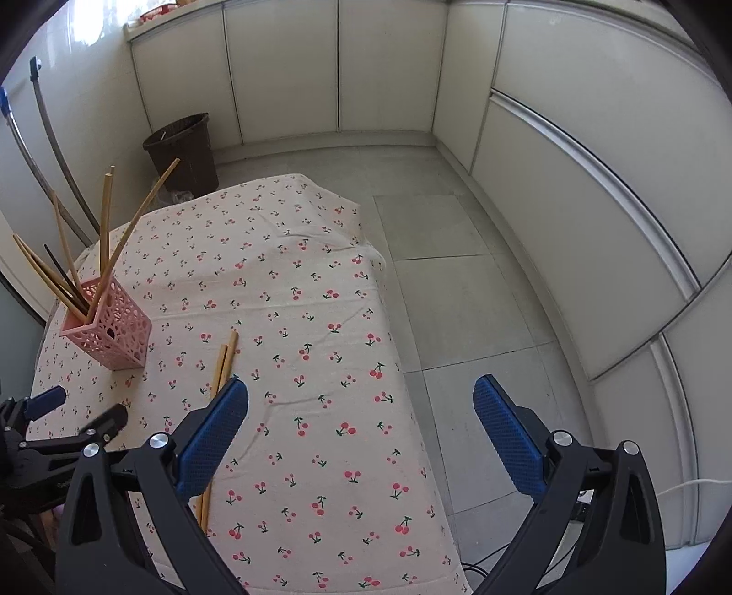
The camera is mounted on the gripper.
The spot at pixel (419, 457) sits 22.6 cm from the camera.
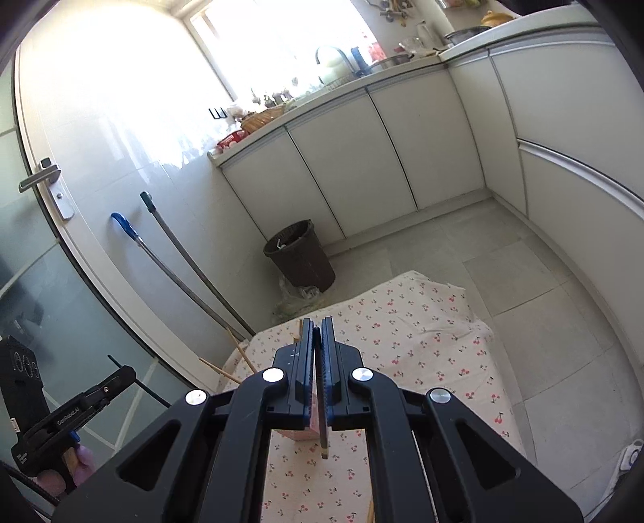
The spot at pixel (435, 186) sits 106.5 cm from the camera.
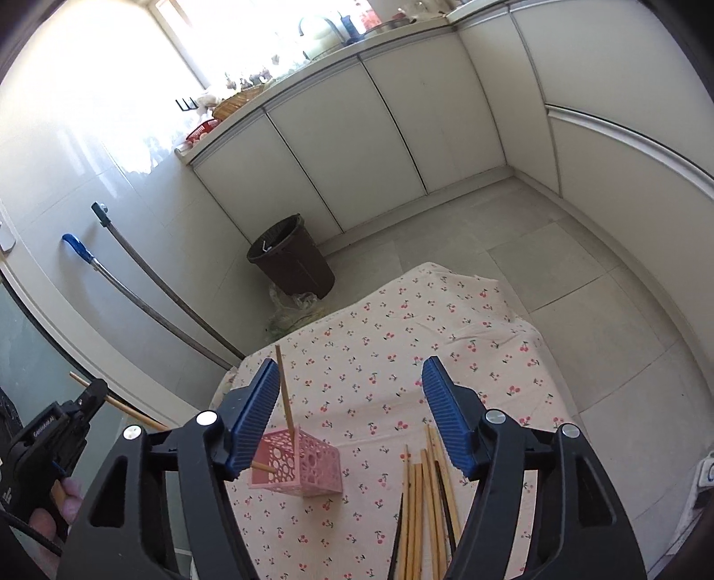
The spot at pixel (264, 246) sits 105.7 cm from the camera.
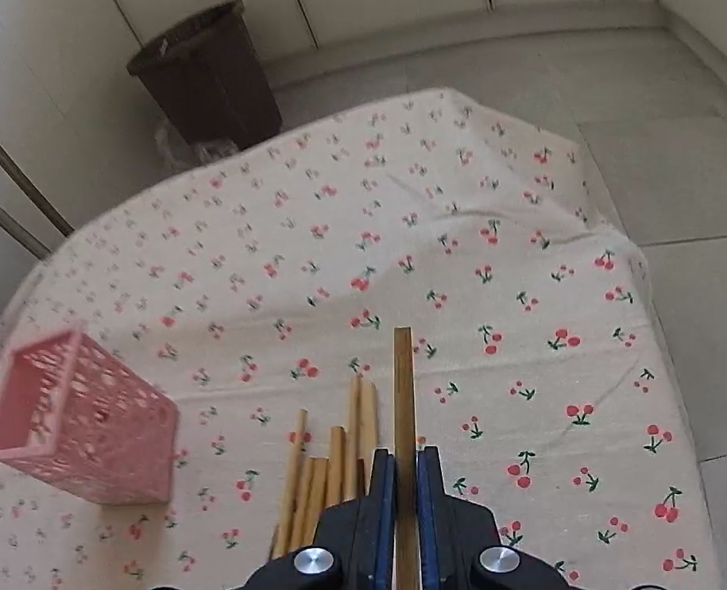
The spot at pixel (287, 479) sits 24.7 cm from the camera.
